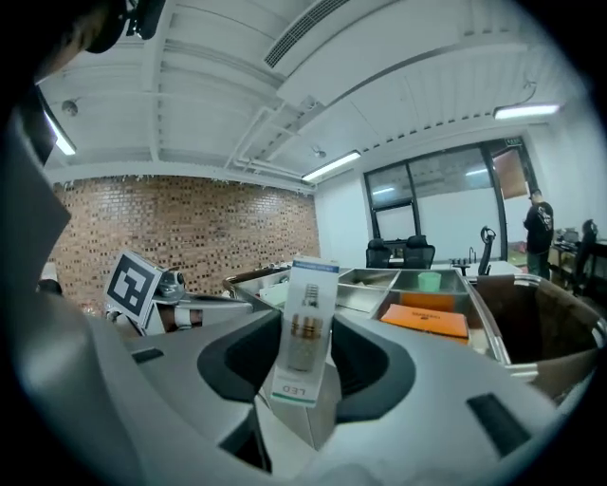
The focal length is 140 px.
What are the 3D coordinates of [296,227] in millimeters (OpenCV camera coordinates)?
(-187, -283, 3203)

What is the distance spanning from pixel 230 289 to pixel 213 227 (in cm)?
183.5

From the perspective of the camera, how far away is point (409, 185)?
2.217m

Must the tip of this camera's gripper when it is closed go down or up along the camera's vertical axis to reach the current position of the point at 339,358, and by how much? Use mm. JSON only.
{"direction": "down", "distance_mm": 34}

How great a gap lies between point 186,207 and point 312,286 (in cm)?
249.3

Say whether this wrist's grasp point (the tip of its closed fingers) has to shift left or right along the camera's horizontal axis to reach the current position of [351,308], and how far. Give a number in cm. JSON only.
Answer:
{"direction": "right", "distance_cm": 15.4}

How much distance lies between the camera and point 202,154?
182.6 centimetres

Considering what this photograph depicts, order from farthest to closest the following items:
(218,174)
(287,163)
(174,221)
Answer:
(287,163) > (218,174) > (174,221)

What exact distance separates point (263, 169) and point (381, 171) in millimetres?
2324

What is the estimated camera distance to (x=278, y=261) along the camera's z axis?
2.824m

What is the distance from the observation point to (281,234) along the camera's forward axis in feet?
9.589

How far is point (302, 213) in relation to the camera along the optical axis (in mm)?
3349

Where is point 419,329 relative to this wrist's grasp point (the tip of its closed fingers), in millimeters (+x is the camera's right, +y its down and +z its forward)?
(171, 75, 44)

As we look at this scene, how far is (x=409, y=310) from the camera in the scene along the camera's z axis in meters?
0.203

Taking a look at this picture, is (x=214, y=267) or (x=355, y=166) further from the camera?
(x=355, y=166)

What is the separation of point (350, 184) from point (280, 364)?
3201 mm

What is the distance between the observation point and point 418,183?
2081mm

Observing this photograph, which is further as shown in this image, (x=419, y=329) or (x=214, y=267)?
(x=214, y=267)

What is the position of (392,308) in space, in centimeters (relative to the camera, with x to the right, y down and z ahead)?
(16.2, 12.8, 22.6)

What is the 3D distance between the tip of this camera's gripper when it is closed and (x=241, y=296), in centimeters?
48.1

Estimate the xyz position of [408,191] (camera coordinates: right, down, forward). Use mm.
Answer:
(1921, -902, 2245)

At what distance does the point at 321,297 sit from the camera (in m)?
0.103

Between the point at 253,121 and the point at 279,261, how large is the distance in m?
2.343

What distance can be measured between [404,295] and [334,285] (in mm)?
293

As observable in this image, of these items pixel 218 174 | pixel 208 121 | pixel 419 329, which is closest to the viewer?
pixel 419 329

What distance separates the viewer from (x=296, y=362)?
0.309 feet

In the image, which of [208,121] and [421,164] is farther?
[421,164]
